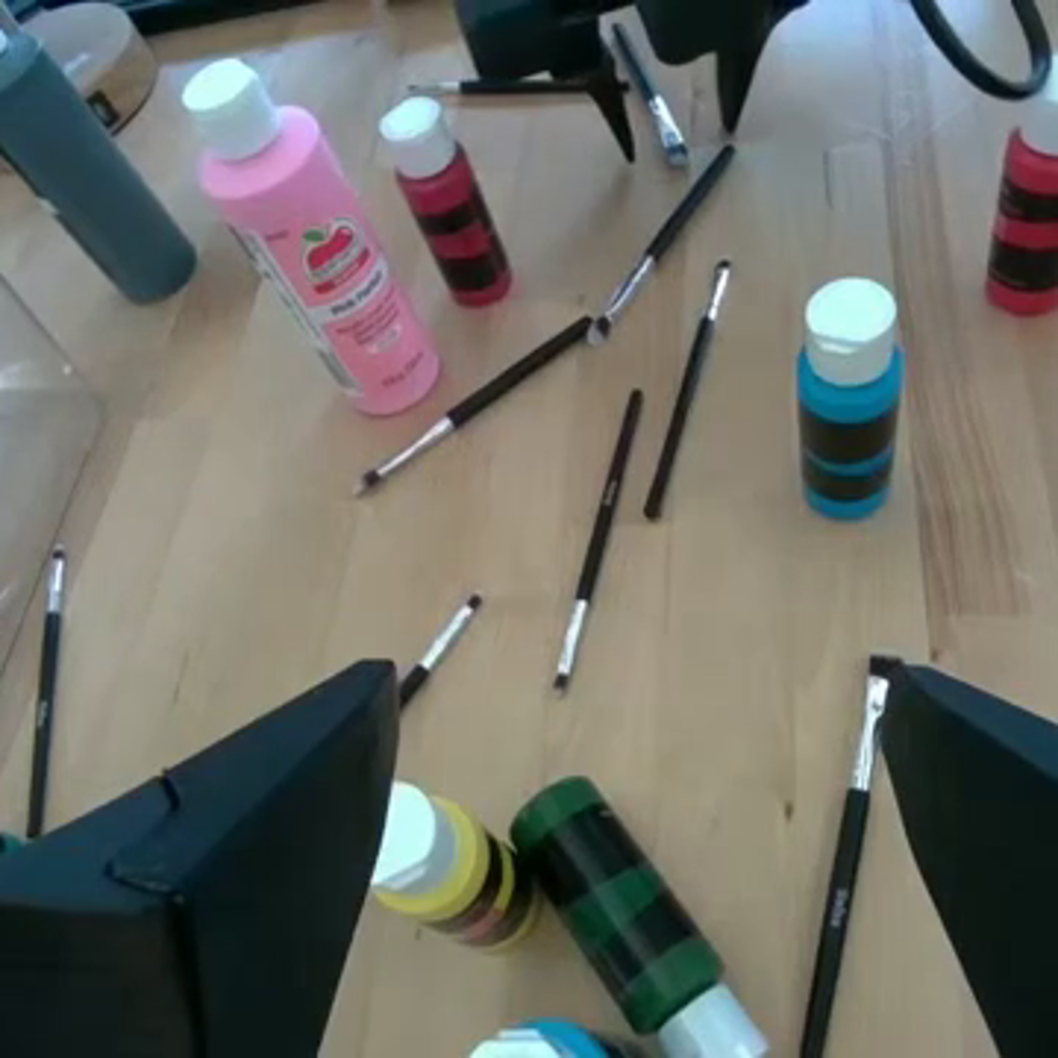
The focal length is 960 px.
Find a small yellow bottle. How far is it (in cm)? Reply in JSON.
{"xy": [454, 883], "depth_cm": 25.7}
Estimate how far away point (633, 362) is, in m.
0.43
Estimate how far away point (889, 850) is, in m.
0.31
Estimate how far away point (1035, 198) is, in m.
0.35
